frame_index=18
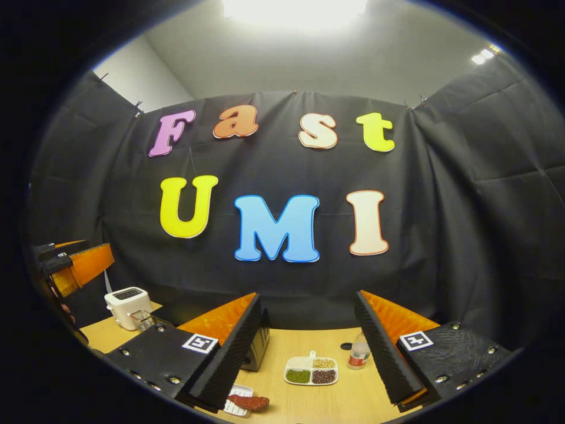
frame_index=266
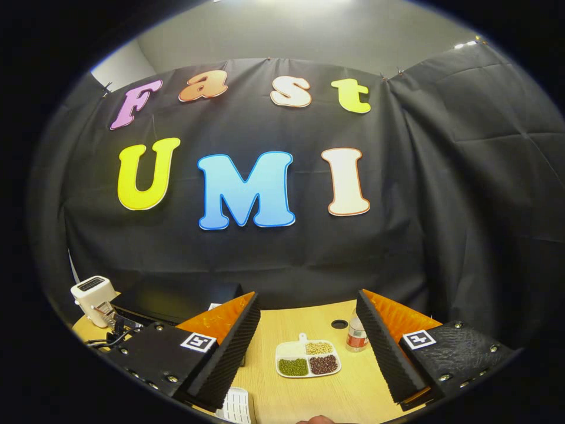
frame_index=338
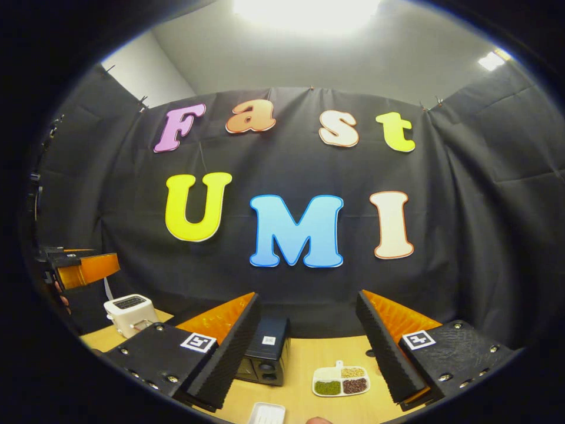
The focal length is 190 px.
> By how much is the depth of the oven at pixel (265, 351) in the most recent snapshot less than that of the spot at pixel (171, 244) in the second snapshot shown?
26.7 cm.
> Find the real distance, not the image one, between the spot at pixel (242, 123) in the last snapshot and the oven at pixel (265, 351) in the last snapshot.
Around 88.4 cm.
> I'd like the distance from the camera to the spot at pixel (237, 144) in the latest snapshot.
Around 70.8 cm.
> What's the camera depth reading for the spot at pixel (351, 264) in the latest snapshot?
Around 59.5 cm.
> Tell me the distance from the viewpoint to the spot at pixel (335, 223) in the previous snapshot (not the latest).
Around 62.3 cm.
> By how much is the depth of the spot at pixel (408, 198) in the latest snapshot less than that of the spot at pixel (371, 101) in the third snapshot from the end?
15.7 cm.
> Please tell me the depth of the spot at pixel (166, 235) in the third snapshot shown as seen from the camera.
Around 66.8 cm.
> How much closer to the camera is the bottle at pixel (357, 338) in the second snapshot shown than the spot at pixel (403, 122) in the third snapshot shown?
35.5 cm.
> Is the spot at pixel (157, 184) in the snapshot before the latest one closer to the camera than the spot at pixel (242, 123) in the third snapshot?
Yes.
